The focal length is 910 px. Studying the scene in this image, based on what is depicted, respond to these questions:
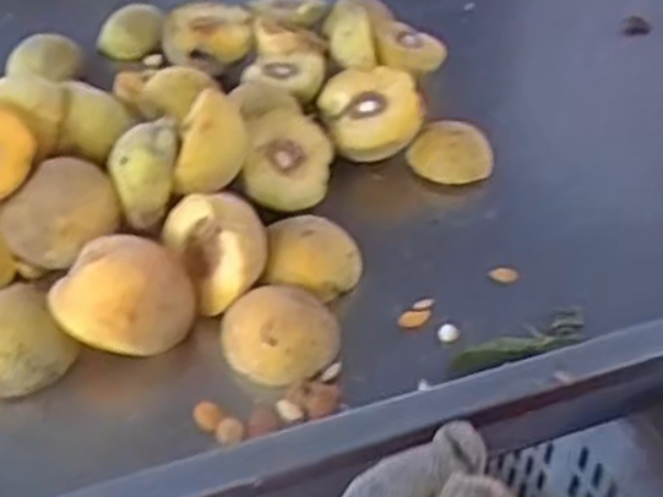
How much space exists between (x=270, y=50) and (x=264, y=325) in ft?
1.132

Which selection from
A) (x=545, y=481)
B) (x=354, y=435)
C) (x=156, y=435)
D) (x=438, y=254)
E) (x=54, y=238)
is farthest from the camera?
(x=545, y=481)

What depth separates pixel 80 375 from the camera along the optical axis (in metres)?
0.510

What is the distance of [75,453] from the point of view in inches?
19.30

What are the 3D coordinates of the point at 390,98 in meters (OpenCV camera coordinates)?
(0.043, -0.110, 0.672)

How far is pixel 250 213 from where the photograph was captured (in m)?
0.518

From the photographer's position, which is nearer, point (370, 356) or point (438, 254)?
point (370, 356)

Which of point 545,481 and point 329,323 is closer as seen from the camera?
point 329,323

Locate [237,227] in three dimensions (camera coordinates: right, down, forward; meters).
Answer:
(-0.054, -0.012, 0.519)

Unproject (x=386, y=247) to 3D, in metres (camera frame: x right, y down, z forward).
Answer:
(0.040, 0.000, 0.671)

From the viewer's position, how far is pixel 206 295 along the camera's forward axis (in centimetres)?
53.5

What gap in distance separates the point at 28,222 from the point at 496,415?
0.979ft

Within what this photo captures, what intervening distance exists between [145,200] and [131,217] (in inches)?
0.64

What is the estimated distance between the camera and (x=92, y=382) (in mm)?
509

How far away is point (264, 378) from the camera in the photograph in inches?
19.81

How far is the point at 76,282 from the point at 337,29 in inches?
14.78

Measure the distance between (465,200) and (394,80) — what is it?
0.108 meters

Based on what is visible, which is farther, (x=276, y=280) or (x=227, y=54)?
(x=227, y=54)

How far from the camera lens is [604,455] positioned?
0.669 m

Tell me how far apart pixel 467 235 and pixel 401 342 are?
14.3 cm

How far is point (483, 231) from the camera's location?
2.132ft

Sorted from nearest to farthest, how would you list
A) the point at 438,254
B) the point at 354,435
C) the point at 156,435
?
the point at 354,435, the point at 156,435, the point at 438,254

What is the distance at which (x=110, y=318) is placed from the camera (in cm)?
49.2
